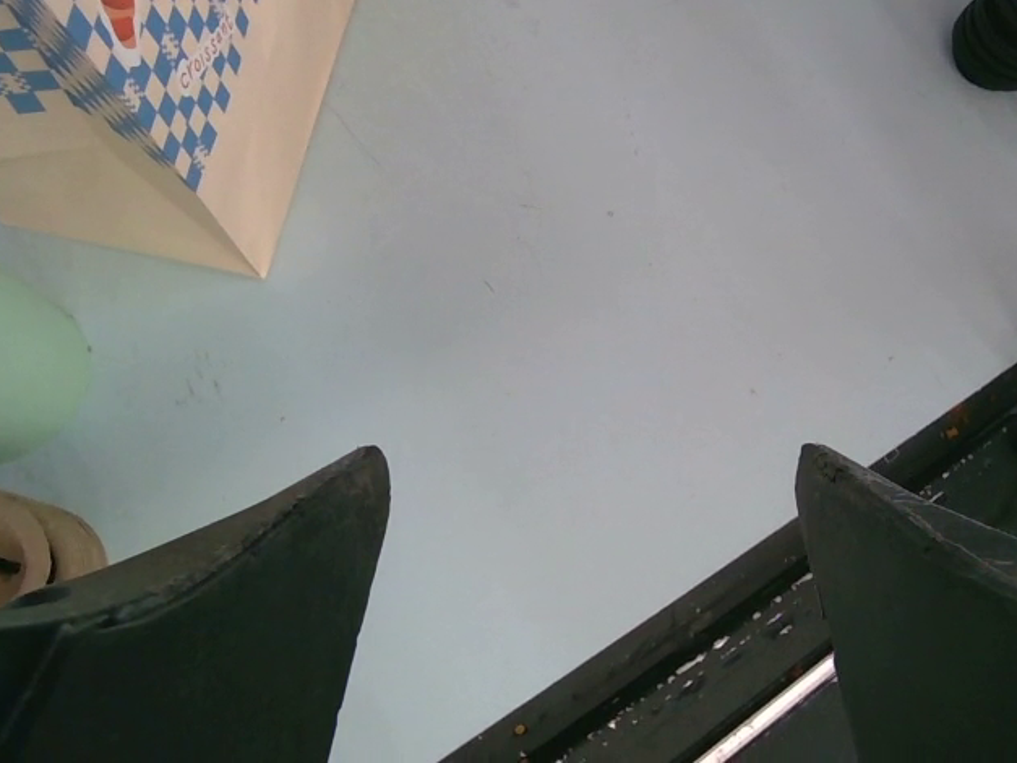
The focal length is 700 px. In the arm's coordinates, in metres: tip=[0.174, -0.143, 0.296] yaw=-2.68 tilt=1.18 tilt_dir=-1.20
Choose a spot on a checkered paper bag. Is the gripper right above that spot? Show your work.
Checkered paper bag: pixel (115, 101)
Where the gripper would land: (493, 539)
Error right in the picture ~ -0.172 m
Error up in the picture ~ 0.164 m
Picture right, in the arm's axes = (cos(yaw), sin(yaw)) = (cos(-2.68), sin(-2.68)) = (-0.895, -0.445)
Picture up, in the arm's axes = (-sin(yaw), cos(yaw)) = (0.445, -0.895)
Move = error right * picture right + error up * picture up = -0.172 * (-0.895, -0.445) + 0.164 * (0.445, -0.895) = (0.227, -0.070) m
Goal = tip + move = (0.174, -0.143) + (0.227, -0.070) = (0.401, -0.213) m
Distance to move = sqrt(0.227**2 + (-0.070)**2) = 0.238 m
Lined up (within 0.02 m)? 0.238 >= 0.02, so no
